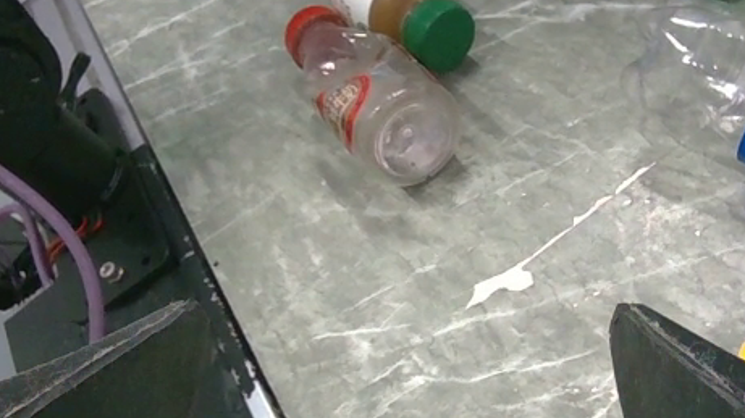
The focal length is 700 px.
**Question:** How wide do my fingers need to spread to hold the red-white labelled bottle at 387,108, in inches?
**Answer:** 2

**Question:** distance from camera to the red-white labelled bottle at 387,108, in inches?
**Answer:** 13

